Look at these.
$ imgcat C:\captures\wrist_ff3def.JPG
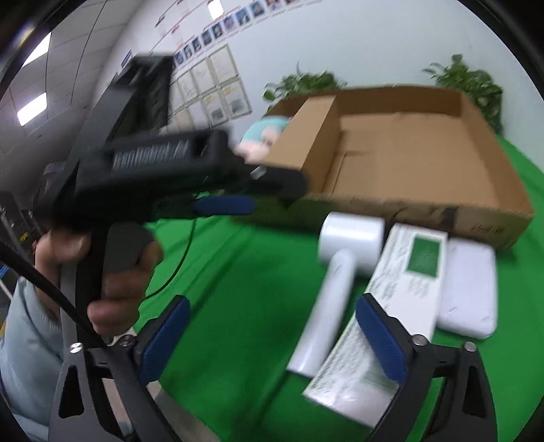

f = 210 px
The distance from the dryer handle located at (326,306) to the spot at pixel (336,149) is 31.6 cm.
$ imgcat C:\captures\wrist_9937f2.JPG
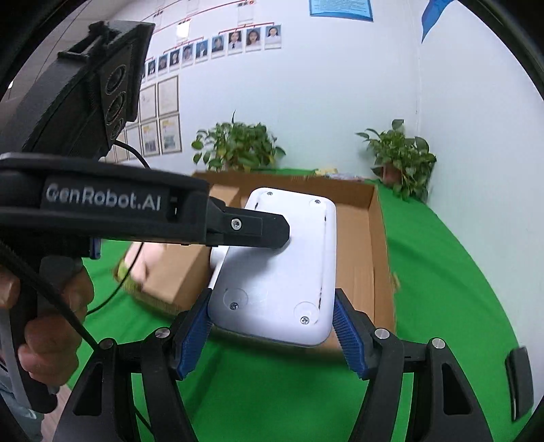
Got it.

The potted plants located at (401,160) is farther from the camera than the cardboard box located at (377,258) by 51.2 cm.
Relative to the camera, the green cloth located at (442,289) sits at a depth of 35.2 cm.
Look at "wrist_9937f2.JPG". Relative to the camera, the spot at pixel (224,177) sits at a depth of 52.1 cm.
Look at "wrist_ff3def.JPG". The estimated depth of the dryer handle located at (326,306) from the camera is 15.6 cm.
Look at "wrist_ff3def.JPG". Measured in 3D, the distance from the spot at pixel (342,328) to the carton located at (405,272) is 7.4 cm.
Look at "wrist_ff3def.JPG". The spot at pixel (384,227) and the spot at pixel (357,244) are 5.3 cm apart.
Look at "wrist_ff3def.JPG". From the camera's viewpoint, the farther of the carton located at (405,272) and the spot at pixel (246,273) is the spot at pixel (246,273).
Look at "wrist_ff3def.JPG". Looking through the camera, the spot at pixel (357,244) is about 18.2 cm away.
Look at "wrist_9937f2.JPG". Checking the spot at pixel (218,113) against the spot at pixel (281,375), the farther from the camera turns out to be the spot at pixel (218,113).
